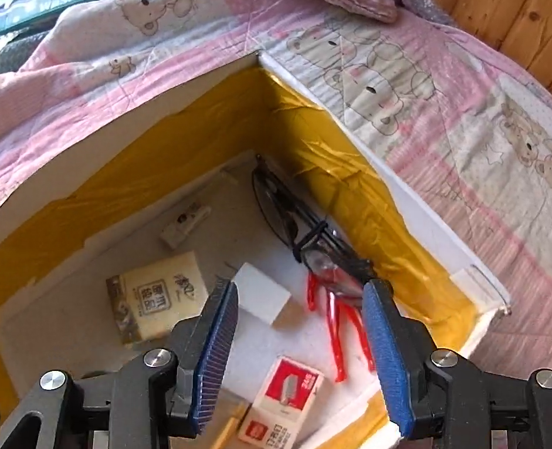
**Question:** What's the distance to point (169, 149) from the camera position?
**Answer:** That's 0.250 m.

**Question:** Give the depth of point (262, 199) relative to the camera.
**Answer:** Approximately 0.309 m.

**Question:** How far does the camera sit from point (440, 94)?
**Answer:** 0.379 m from the camera.

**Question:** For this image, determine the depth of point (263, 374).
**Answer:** Looks like 0.254 m.

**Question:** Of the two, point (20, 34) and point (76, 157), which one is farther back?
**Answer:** Point (20, 34), I'd say.

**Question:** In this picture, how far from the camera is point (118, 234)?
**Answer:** The depth is 0.283 m.

